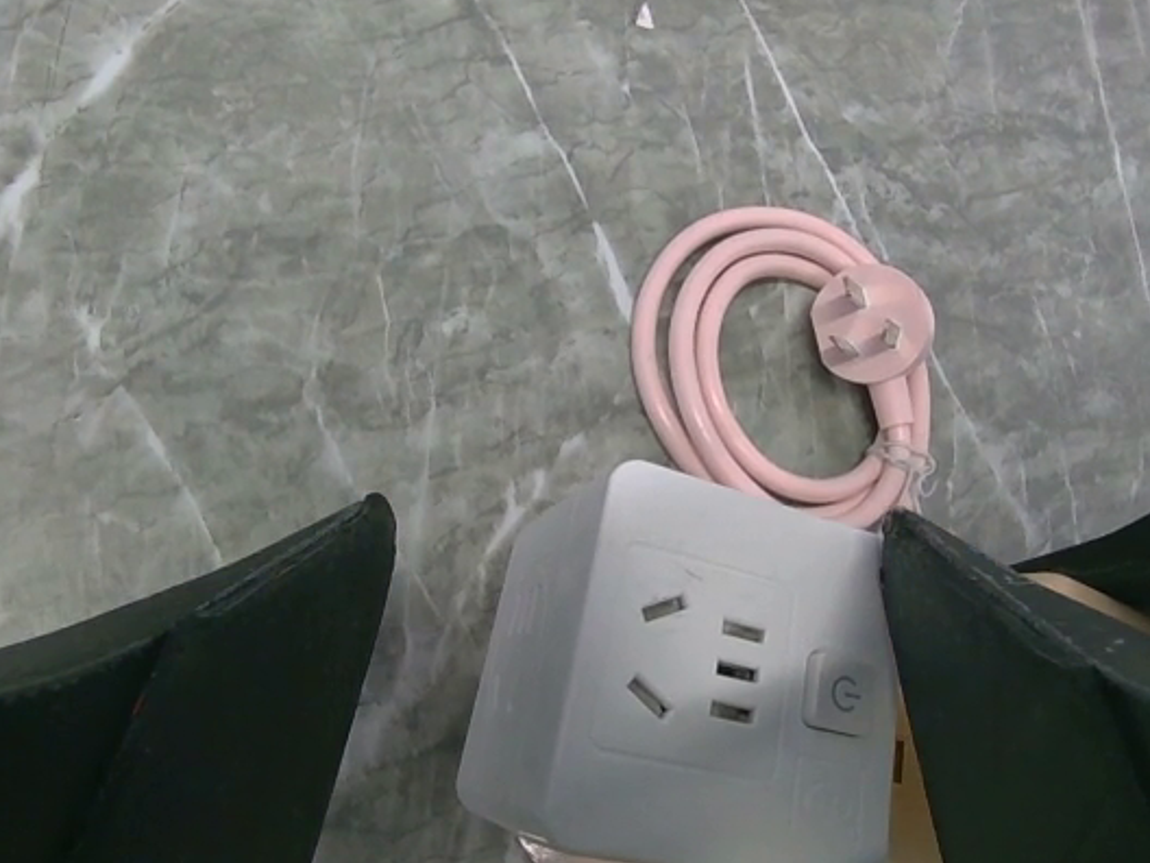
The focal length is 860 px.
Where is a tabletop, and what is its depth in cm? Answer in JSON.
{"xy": [301, 223], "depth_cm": 21.4}
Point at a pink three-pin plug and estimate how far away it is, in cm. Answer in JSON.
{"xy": [874, 327], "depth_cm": 25.5}
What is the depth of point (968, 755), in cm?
10.6
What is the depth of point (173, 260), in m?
0.20
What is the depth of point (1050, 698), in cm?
8.3
